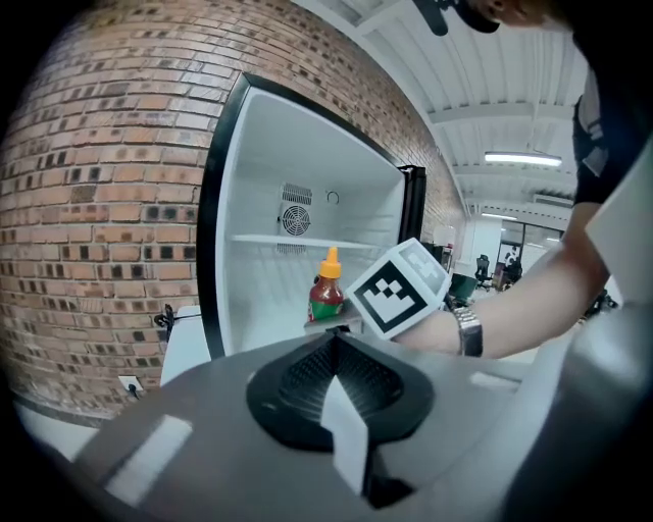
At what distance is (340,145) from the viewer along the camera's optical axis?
24.9 centimetres

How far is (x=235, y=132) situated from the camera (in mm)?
129

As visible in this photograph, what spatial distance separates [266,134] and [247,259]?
28.2 cm

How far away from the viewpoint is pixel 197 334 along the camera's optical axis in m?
0.305

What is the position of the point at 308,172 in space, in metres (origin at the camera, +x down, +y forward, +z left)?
(-0.233, 0.376, 0.054)

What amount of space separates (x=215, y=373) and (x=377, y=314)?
13.0 cm

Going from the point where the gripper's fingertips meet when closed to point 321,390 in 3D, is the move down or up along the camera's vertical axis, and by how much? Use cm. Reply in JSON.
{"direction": "down", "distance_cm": 3.9}

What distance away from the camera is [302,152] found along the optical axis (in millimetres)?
279

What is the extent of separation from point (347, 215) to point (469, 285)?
286.4 cm

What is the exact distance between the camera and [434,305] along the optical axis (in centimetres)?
11.0

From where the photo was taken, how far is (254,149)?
0.256 m

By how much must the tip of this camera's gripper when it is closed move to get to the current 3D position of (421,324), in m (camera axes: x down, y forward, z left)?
(0.011, 0.023, -0.084)

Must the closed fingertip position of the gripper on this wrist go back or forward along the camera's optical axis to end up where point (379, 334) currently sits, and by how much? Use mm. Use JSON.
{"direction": "forward", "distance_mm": 26}

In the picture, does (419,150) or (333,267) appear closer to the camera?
(333,267)

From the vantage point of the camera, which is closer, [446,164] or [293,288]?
[293,288]

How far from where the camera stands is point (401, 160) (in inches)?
39.52

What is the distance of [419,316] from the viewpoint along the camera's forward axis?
4.57 inches

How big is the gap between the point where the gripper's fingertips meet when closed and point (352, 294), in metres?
0.049

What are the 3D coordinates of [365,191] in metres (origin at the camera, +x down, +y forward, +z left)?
(-0.207, 0.432, -0.110)

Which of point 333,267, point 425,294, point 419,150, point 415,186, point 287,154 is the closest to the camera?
point 425,294

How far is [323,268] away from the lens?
8.94 inches

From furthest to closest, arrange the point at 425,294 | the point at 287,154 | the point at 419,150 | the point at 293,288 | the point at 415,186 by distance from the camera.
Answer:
the point at 419,150 > the point at 293,288 > the point at 415,186 > the point at 287,154 > the point at 425,294

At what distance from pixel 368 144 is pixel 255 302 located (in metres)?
0.462

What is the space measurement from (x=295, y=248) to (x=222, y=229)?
0.288 metres

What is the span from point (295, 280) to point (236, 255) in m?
0.185

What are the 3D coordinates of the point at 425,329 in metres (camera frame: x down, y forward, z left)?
(0.069, 0.130, -0.096)

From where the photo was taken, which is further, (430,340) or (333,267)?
(333,267)
